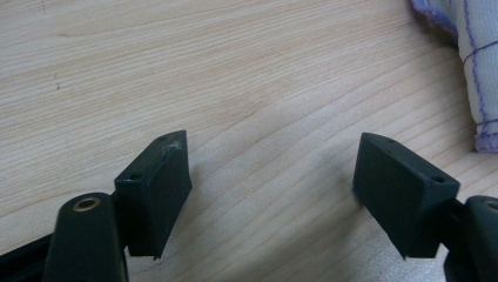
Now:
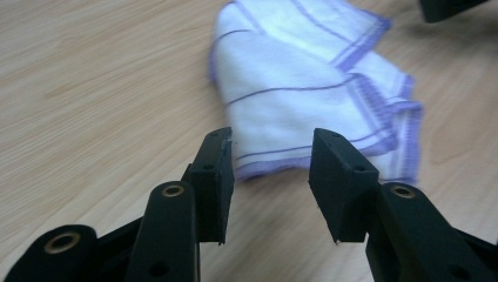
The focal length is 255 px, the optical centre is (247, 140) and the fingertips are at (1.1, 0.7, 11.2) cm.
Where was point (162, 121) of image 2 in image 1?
[352, 54]
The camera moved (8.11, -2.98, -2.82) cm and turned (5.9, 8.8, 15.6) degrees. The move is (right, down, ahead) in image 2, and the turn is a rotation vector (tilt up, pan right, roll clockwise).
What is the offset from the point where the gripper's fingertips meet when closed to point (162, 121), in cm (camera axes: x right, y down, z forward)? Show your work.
Match in image 1: (352, 54)
Lens distortion: small
With the camera's turn undone = (352, 54) rotated by (-5.9, -8.8, -15.6) degrees = (285, 67)
Shift in x = 285 − 162 = 123 px
Pixels from centre = 285 − 247 = 38 px
Depth = (focal length × move right − pixels from centre × move ahead) / shift = (255 × 8.11 − 38 × (-2.82)) / 123 = (2068.05 − (-107.16)) / 123 = 2175.21 / 123 = 17.7 cm
Right of the camera = (x − centre x) × depth / focal length = (162 − 247) × 17.7 / 255 = -5.9 cm
Down from the camera = (y − centre y) × depth / focal length = (121 − 140) × 17.7 / 255 = -1.3 cm
Offset = (right, down, depth) − fingertips = (-5.9, -1.3, 17.7) − (1.1, 0.7, 11.2) = (-7.0, -2.0, 6.5) cm
Is that point where the fingertips would close? no
